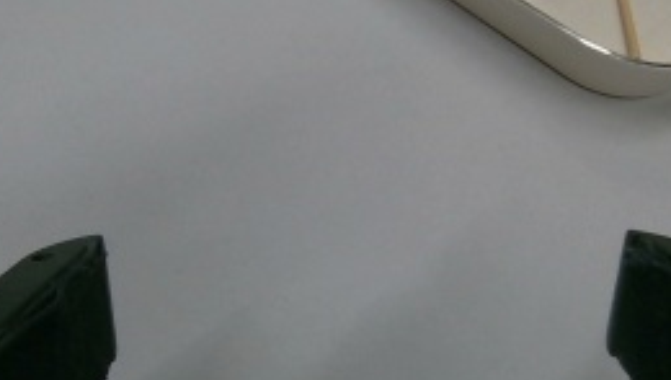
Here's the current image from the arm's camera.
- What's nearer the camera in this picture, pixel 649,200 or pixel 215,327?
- pixel 215,327
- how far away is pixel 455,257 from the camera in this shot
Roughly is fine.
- 14 cm
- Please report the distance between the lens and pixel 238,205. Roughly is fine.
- 14 cm
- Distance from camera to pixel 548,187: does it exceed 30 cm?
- nope
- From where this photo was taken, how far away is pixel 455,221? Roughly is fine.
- 15 cm
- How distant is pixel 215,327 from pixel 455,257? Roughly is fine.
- 6 cm
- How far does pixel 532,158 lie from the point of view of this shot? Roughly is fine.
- 16 cm
